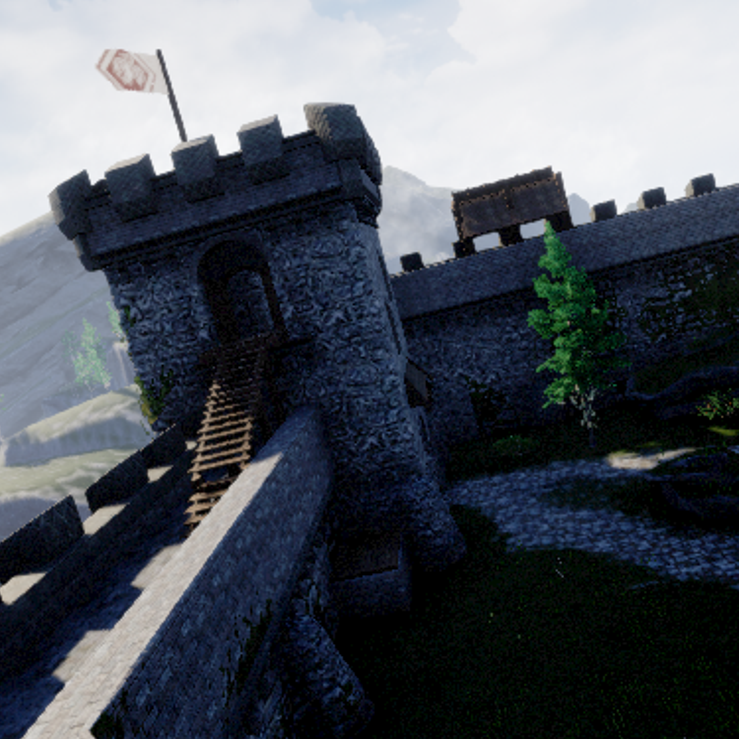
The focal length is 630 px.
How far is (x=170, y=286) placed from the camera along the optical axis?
78.1 feet

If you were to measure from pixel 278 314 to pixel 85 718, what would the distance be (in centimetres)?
1714

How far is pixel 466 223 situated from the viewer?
36283 mm

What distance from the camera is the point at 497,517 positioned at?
1026 inches

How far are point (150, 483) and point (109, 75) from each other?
1367cm

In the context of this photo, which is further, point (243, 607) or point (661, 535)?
point (661, 535)

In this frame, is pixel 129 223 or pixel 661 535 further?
pixel 129 223

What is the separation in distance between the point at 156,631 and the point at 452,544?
1531cm

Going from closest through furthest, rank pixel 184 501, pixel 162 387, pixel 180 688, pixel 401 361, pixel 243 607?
pixel 180 688 → pixel 243 607 → pixel 184 501 → pixel 162 387 → pixel 401 361

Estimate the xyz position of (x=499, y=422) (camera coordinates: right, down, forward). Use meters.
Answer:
(7.79, 3.02, 38.07)

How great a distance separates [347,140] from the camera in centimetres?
2161

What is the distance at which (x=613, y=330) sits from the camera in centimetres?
3642

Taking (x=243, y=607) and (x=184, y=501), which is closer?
(x=243, y=607)

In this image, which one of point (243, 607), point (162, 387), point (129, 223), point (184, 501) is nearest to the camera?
point (243, 607)

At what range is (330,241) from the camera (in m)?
22.9

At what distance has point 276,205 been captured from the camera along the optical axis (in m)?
22.4

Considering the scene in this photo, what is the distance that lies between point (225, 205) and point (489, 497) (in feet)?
54.8

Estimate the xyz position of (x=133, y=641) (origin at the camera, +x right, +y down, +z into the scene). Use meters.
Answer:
(-3.54, 4.02, 9.76)

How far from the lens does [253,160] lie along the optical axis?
21.7 metres

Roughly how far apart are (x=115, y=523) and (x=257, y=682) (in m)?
5.81

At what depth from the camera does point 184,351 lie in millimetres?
24238

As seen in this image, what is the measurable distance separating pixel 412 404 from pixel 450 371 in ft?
41.0

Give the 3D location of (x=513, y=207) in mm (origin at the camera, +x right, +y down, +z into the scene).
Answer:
(8323, -9493, 35931)
